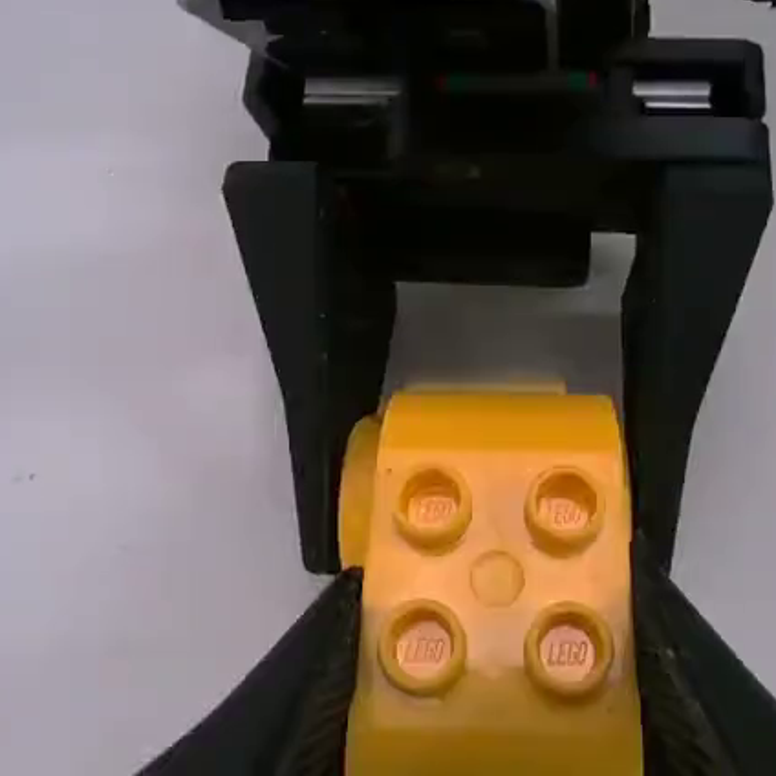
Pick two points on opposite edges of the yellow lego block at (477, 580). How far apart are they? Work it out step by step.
Physical span ≈ 3.1 cm
Edge pixels: (365, 581), (630, 579)
Span in the image = sqrt((630 - 365)^2 + (581 - 579)^2) = 265 px
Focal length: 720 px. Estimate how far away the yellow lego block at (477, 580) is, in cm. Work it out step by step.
Distance = focal length * physical span / span in the image = 720 * 3.1 / 265 = 8.4 cm
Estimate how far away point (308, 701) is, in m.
0.062
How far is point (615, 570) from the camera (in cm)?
8.4
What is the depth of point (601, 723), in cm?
7.6
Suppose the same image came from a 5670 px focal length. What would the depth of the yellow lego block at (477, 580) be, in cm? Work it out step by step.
Distance = focal length * physical span / span in the image = 5670 * 3.1 / 265 = 66.3 cm
